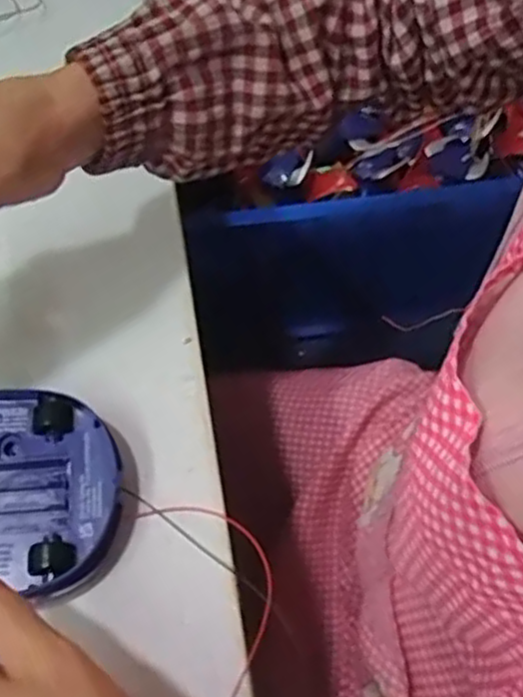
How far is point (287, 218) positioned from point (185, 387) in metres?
0.295

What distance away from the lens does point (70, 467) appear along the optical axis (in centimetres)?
35.6

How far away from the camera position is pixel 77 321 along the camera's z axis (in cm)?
42.5

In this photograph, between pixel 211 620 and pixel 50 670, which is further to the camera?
pixel 211 620

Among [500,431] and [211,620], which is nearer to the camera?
[500,431]

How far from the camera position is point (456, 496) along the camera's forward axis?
233 millimetres

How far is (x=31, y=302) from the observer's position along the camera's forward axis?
424 mm

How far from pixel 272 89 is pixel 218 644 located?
0.263 m

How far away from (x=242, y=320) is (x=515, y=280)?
0.480 m

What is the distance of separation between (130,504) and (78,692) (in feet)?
0.429

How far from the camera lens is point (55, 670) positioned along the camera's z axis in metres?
0.239

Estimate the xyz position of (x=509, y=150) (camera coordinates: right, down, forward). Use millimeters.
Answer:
(234, -188, 701)

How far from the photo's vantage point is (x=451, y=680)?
1.195ft

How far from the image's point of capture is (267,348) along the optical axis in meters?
0.806

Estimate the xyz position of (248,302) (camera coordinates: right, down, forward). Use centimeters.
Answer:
(-1.5, -4.5, 71.8)

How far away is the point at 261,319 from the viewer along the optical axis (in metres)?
0.749

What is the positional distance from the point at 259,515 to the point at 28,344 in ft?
0.778

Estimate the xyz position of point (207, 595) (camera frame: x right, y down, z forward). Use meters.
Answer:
(-0.027, 0.120, 0.341)

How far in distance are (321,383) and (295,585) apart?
0.164 metres

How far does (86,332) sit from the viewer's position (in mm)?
421
